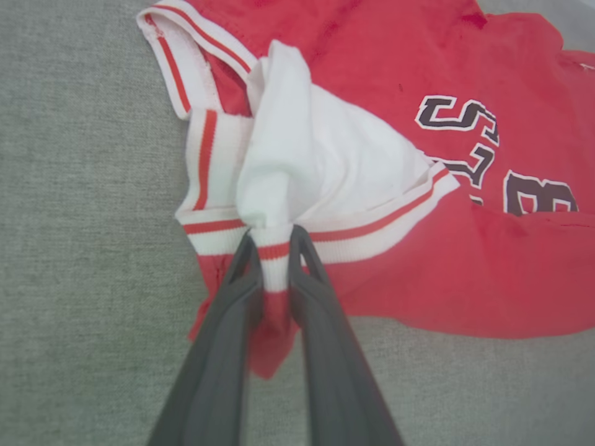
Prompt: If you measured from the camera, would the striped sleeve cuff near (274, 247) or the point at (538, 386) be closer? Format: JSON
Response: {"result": "striped sleeve cuff near (274, 247)"}

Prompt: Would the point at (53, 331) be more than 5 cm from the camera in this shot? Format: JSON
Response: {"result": true}

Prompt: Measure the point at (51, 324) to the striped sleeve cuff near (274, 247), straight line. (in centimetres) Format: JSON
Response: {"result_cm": 9.8}

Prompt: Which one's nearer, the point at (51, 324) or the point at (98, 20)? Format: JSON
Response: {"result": "point at (51, 324)"}

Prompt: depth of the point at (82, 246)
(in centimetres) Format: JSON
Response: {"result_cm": 12.3}

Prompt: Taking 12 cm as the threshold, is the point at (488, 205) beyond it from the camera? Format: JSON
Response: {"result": true}

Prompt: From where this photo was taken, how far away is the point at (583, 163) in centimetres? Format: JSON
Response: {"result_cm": 24.2}

